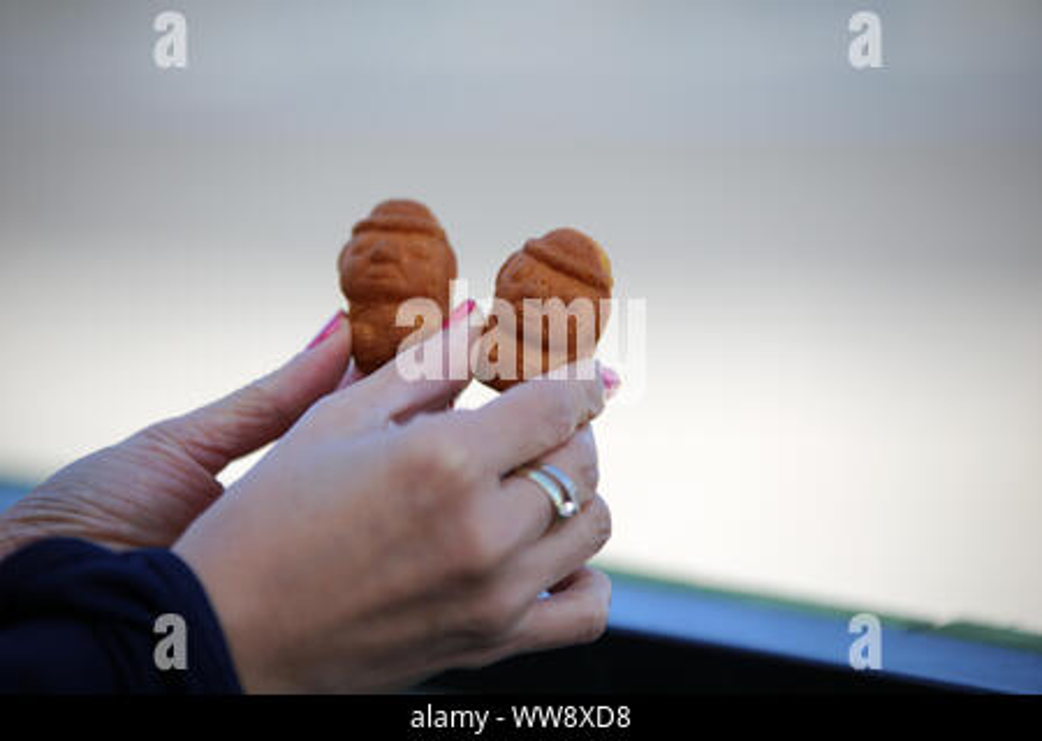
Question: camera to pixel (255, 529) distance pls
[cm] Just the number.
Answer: 23.3

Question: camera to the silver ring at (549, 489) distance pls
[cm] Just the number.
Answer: 26.2

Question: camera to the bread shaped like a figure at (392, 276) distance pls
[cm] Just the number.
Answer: 31.3

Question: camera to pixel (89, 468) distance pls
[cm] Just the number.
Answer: 31.8

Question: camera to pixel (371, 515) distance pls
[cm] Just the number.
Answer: 23.4

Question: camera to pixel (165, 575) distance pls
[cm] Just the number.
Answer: 22.1

